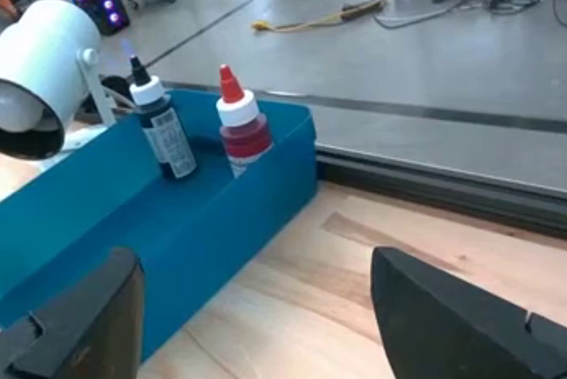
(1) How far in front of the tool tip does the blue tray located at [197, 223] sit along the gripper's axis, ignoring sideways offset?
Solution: roughly 201 millimeters
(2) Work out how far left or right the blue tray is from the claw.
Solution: left 18 millimeters
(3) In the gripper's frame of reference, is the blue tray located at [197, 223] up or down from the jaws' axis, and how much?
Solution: down 87 millimeters
